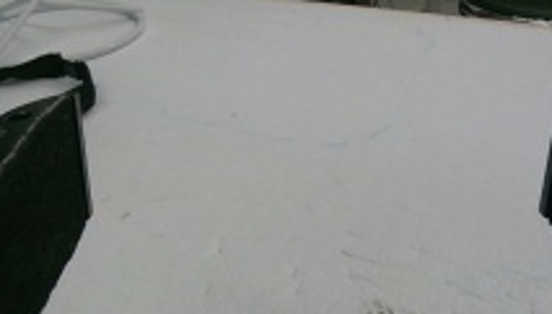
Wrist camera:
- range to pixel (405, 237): 20.5 centimetres
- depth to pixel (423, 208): 21.8 centimetres
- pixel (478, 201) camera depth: 22.1 centimetres
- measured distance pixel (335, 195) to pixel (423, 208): 3.4 centimetres
